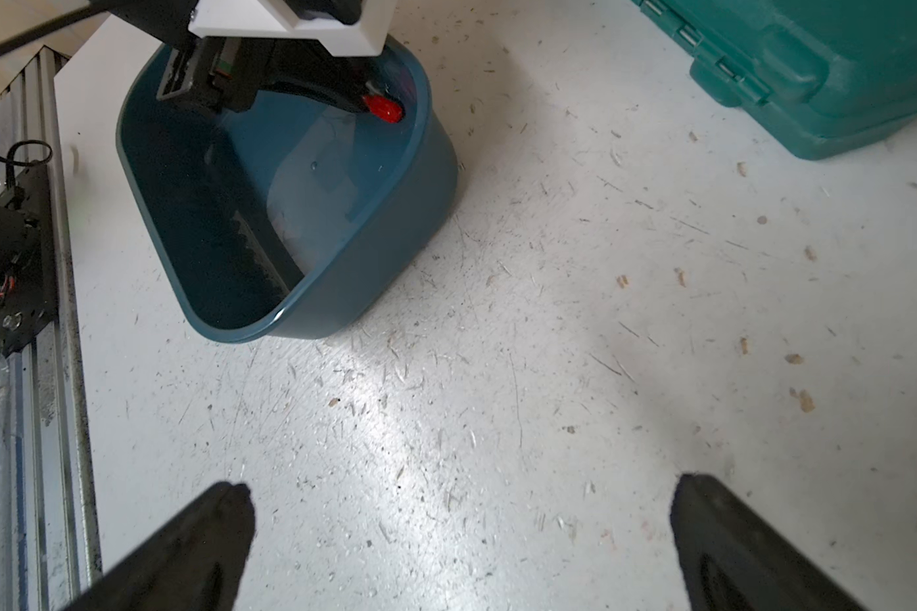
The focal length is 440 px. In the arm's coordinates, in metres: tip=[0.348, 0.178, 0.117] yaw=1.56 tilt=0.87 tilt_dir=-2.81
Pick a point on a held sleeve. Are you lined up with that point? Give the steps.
Held sleeve: pixel (382, 110)
Spot straight below the gripper: (548, 468)
Gap right in the picture: about -0.081 m
Gap up in the picture: about 0.179 m
Picture right, in the arm's axes = (cos(yaw), sin(yaw)) = (cos(1.56), sin(1.56)) = (0.011, 1.000)
Picture up, in the arm's axes = (-sin(yaw), cos(yaw)) = (-1.000, 0.011)
Move = gap right * picture right + gap up * picture up = -0.081 * (0.011, 1.000) + 0.179 * (-1.000, 0.011) = (-0.180, -0.079) m
New position = tip + move = (0.348, 0.178) + (-0.180, -0.079) = (0.168, 0.099) m
Length of the move = sqrt((-0.180)^2 + (-0.079)^2) = 0.197 m
Lined up (within 0.02 m)? 0.197 >= 0.02, so no
